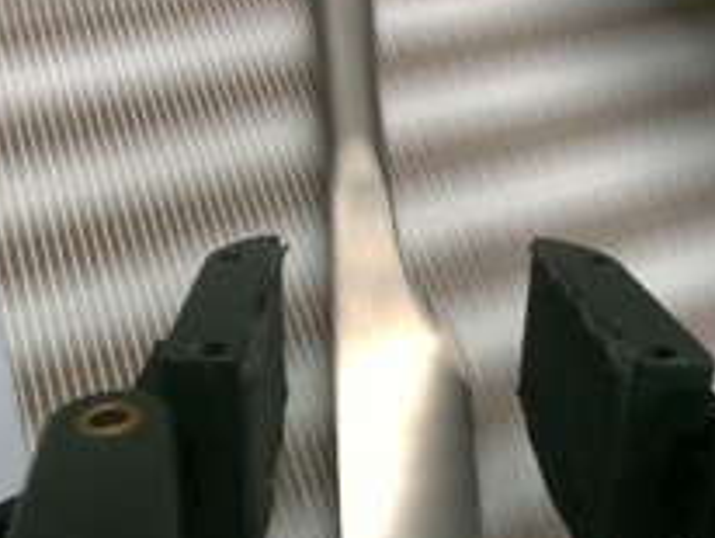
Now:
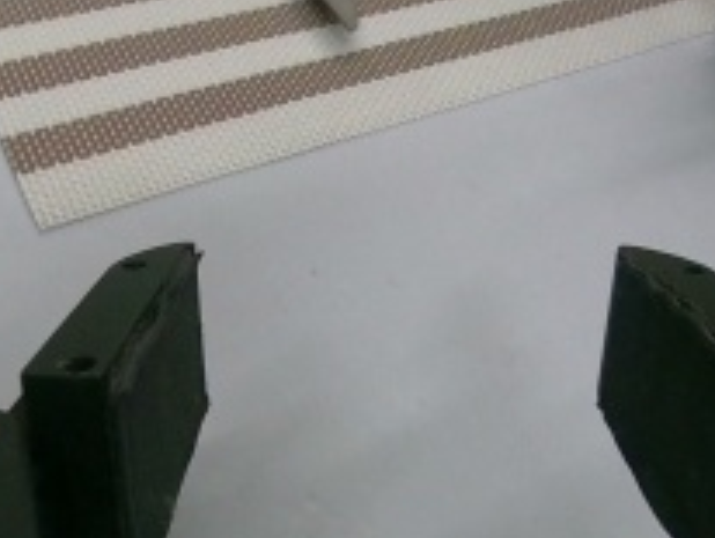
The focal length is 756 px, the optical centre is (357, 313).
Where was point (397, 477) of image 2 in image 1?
out of view
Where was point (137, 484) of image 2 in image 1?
on the gripper
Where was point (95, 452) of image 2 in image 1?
on the gripper
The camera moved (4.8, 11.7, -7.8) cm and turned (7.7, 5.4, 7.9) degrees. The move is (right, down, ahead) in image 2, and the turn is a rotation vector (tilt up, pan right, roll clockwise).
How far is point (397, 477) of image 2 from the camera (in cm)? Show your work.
Same point in image 1: out of view, so can't triangulate
Estimated depth ≈ 12.9 cm
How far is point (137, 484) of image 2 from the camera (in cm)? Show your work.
Same point in image 1: it moves with the camera, so can't triangulate
Estimated depth ≈ 7.8 cm
